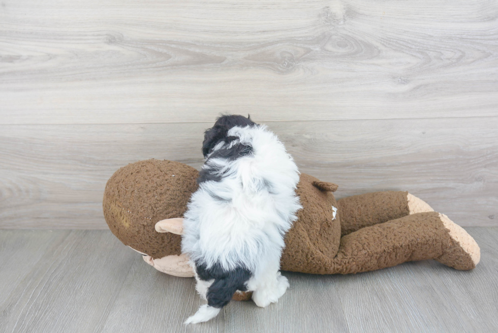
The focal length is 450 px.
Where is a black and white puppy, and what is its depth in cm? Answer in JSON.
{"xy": [239, 214], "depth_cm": 59.0}
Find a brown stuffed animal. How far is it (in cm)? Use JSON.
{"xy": [309, 236], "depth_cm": 69.6}
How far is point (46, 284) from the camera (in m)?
0.742
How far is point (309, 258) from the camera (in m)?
0.691
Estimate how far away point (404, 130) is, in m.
0.819
